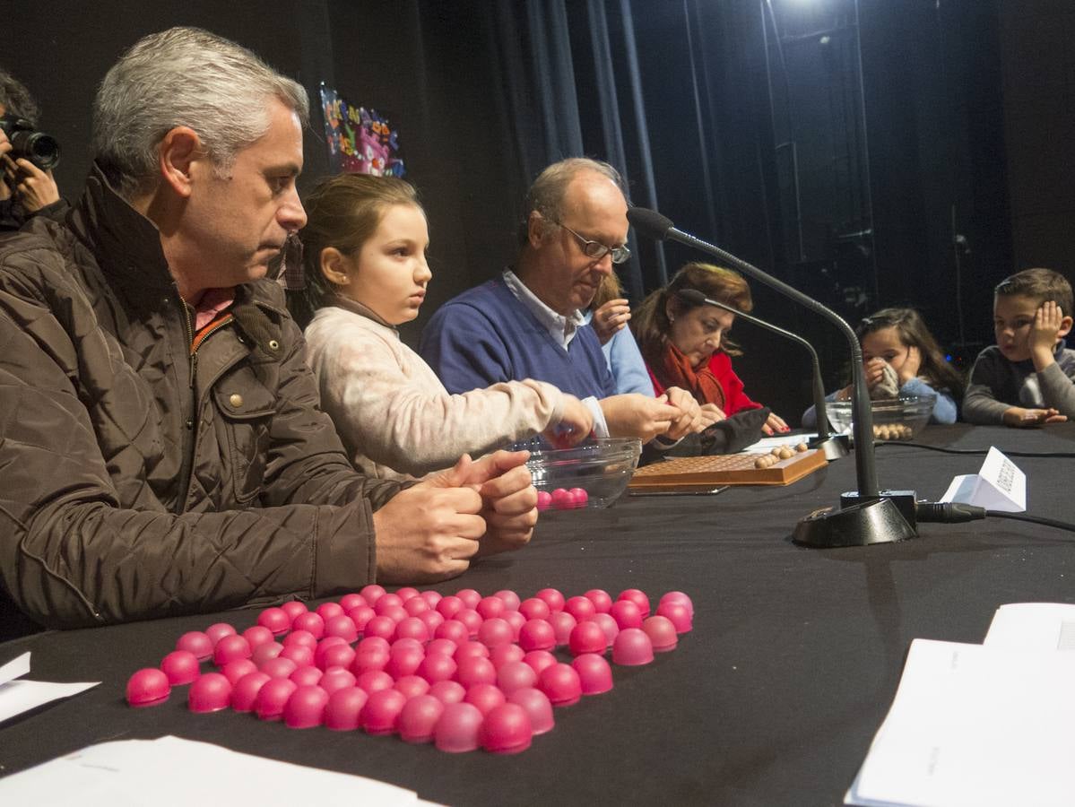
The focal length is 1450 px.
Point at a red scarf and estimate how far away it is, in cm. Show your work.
Position in the image: (689, 377)
Opposite edges: (660, 356), (723, 401)
Apparent span = √((723 − 660)² + (401 − 356)²) = 77 px
Real span ≈ 21.2 cm
Distance = focal length × real span / apparent span = 1450 × 21.2 / 77 = 399.2 cm
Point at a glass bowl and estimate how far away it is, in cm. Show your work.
Position in the image: (584, 472)
Opposite edges: (534, 486), (641, 453)
Apparent span = √((641 − 534)² + (486 − 453)²) = 112 px
Real span ≈ 16.4 cm
Distance = focal length × real span / apparent span = 1450 × 16.4 / 112 = 212.3 cm
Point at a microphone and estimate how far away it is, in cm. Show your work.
Position in the image: (865, 501)
Opposite edges: (655, 211), (895, 540)
Apparent span = √((895 − 655)² + (540 − 211)²) = 407 px
Real span ≈ 49.4 cm
Distance = focal length × real span / apparent span = 1450 × 49.4 / 407 = 176.0 cm
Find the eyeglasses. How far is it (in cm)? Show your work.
Position in the image: (599, 247)
Opposite edges: (552, 222), (626, 259)
Apparent span = √((626 − 552)² + (259 − 222)²) = 83 px
Real span ≈ 16.6 cm
Distance = focal length × real span / apparent span = 1450 × 16.6 / 83 = 290.0 cm
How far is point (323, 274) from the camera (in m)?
2.448
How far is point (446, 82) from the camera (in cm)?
463.1
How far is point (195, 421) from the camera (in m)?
1.921
